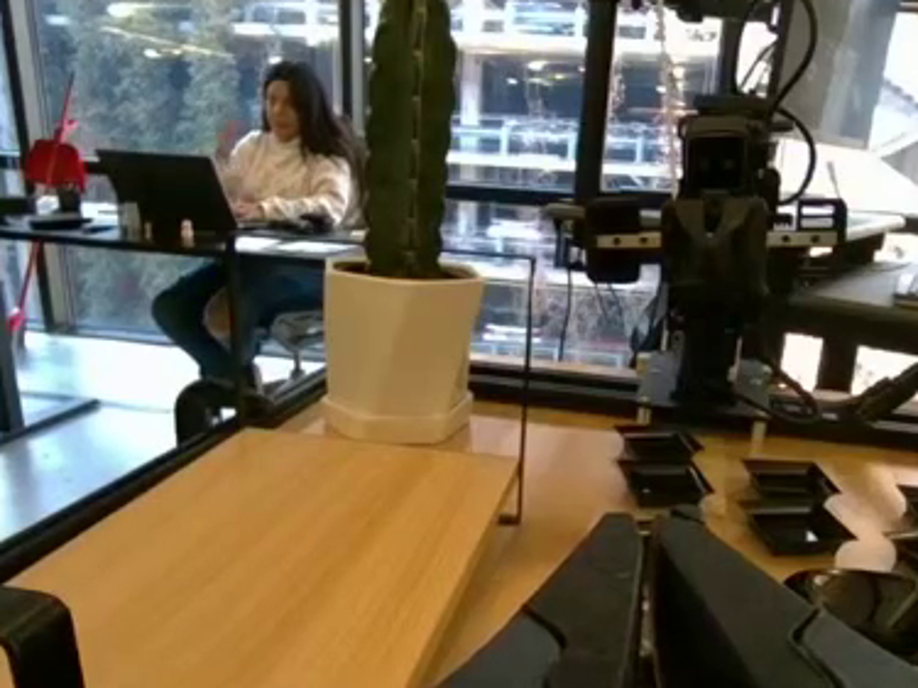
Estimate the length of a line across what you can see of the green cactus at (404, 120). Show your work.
True size ≈ 6.2 cm
Edge pixels: (369, 117), (449, 124)
Size in pixels = sqrt((449 - 369)^2 + (124 - 117)^2) = 80 px
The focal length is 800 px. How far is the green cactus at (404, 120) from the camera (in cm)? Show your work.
Depth = focal length * true size / size in pixels = 800 * 6.2 / 80 = 62.0 cm
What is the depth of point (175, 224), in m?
1.998
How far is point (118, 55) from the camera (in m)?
3.185
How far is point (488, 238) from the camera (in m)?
3.278
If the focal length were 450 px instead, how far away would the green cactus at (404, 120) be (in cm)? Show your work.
Depth = focal length * true size / size in pixels = 450 * 6.2 / 80 = 34.9 cm
